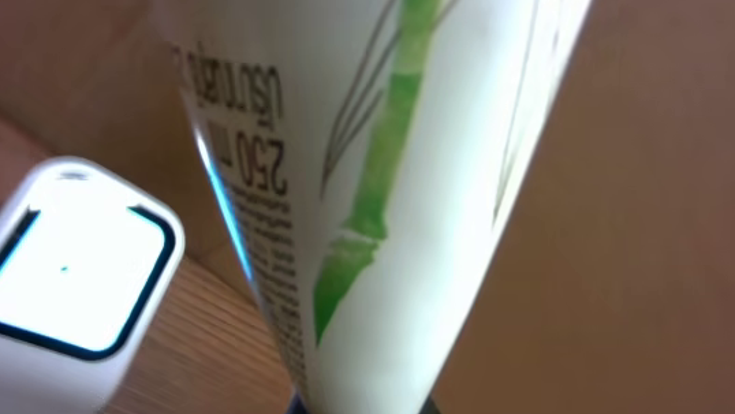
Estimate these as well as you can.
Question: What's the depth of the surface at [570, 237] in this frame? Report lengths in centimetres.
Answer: About 30.7 cm.

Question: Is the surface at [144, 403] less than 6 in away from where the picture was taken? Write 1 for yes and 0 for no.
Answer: 0

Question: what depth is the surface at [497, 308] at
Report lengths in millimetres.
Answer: About 368 mm.

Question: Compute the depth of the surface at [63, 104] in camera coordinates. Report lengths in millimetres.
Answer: About 298 mm.

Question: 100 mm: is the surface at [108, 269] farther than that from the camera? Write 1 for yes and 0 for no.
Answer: 1

